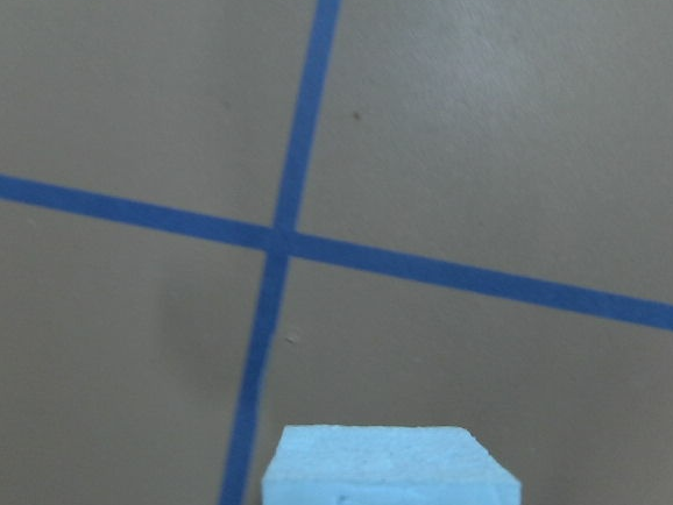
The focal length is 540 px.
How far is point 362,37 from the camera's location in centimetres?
21.9

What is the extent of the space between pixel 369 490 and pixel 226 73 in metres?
0.177

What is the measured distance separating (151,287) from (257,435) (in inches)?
2.81

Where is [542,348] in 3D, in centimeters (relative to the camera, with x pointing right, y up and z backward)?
(7.9, -3.7, -20.6)

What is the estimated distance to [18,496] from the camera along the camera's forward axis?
0.209 meters

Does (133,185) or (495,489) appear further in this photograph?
(133,185)

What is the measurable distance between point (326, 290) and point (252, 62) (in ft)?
0.320

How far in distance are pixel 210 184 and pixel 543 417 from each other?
0.158 m

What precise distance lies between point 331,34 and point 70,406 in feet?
0.597

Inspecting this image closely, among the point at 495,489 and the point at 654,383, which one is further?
the point at 654,383

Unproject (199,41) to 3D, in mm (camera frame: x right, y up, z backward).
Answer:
(-56, 87, -221)

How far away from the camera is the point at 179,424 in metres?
0.207

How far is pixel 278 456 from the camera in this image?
0.364 feet

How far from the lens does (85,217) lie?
0.216 meters

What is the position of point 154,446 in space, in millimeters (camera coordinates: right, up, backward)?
(-71, -75, -207)

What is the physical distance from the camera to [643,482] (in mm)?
201

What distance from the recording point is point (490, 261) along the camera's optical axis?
0.210 metres

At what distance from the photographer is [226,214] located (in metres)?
0.214

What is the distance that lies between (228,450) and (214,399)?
0.020 meters

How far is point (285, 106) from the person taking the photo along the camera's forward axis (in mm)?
217
